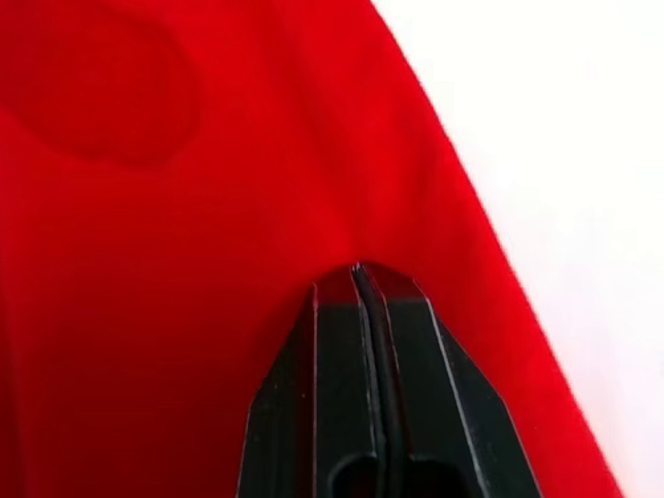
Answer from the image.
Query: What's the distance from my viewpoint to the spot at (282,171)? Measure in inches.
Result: 4.0
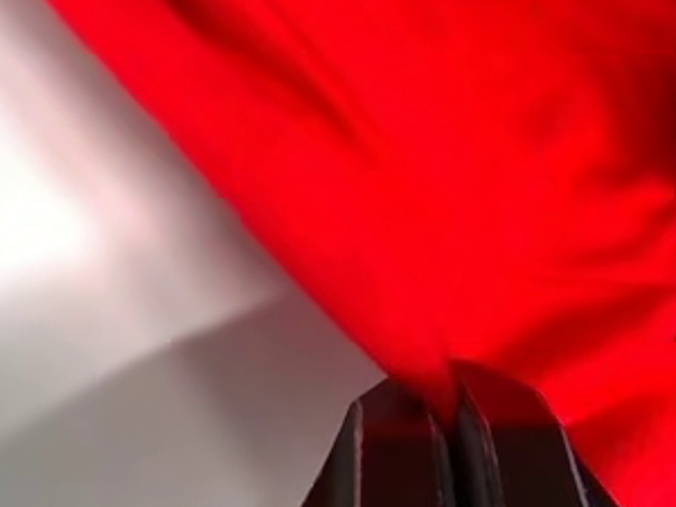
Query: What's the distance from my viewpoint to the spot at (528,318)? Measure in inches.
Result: 4.5
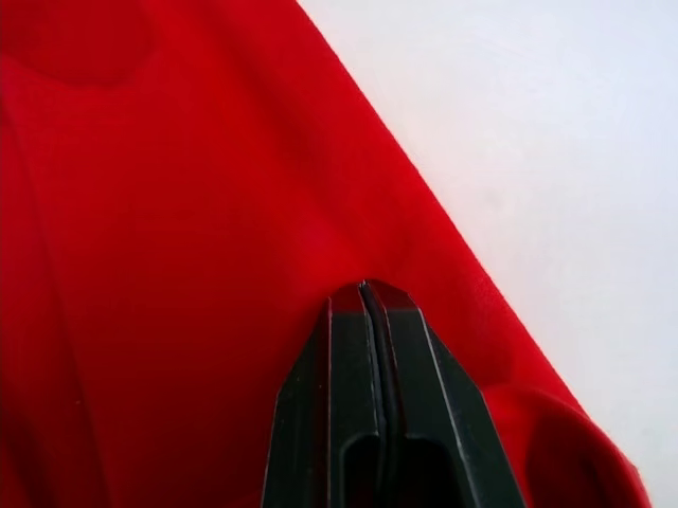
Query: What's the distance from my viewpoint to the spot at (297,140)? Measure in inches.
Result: 4.1
